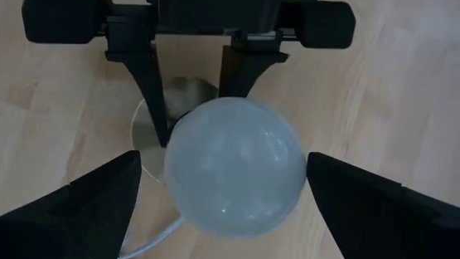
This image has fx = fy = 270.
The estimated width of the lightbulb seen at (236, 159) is 5.8 cm.
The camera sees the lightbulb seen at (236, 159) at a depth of 10.4 cm.
